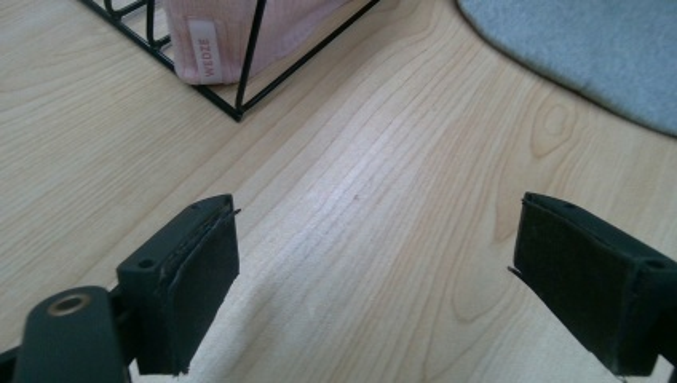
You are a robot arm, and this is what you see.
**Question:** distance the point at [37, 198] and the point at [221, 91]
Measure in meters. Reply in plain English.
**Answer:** The distance is about 0.093 m.

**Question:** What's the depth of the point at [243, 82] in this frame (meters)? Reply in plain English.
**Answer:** That's 0.157 m.

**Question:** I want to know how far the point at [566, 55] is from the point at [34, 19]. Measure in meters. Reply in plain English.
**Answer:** Approximately 0.304 m.

